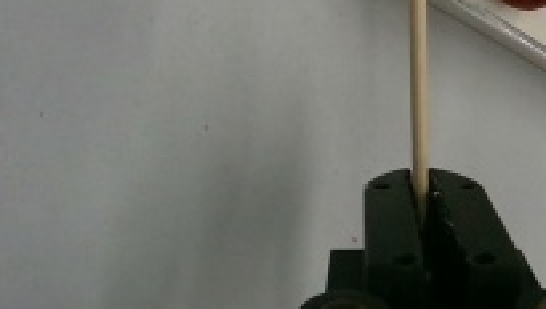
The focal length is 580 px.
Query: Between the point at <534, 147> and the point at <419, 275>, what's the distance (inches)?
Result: Roughly 4.8 inches.
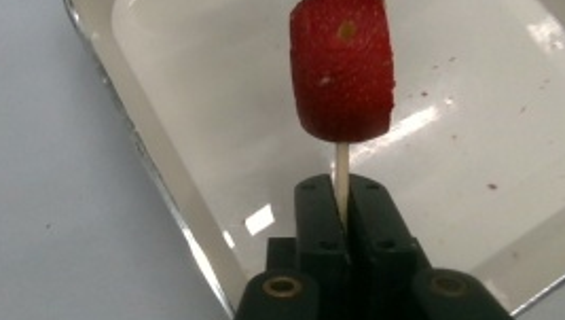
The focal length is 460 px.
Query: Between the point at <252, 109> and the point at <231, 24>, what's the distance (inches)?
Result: Roughly 1.2 inches.
